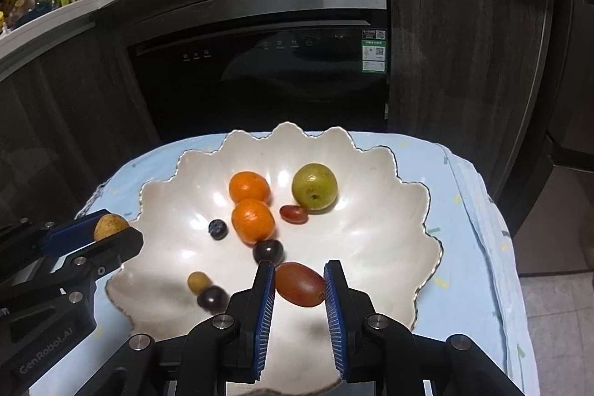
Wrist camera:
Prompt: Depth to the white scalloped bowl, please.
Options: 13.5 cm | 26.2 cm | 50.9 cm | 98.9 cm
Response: 26.2 cm

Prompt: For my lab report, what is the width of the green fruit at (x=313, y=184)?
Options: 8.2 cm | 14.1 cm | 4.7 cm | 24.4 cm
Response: 4.7 cm

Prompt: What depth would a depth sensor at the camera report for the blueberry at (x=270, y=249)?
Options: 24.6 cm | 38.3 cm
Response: 24.6 cm

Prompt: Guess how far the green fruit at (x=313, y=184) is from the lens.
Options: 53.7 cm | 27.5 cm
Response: 27.5 cm

